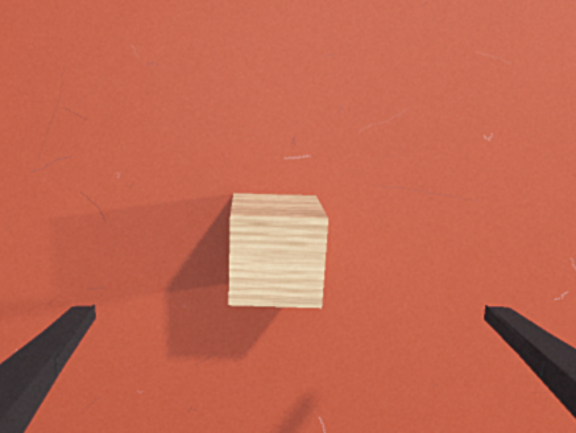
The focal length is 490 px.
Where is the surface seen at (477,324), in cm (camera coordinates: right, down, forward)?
(7.4, 4.2, 20.3)

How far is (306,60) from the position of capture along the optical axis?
0.17 meters

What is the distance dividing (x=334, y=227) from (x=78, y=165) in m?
0.10

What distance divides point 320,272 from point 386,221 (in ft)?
0.14

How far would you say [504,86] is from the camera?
0.18 meters

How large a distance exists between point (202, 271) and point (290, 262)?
47 millimetres

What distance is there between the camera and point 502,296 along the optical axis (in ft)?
0.66

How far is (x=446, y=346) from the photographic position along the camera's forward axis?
8.08 inches

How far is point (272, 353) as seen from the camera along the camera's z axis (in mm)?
201

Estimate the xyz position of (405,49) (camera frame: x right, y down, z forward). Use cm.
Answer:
(3.9, -5.7, 17.2)

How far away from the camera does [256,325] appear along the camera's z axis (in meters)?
0.20

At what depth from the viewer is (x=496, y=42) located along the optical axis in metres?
0.17

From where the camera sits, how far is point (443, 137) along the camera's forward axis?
0.18m
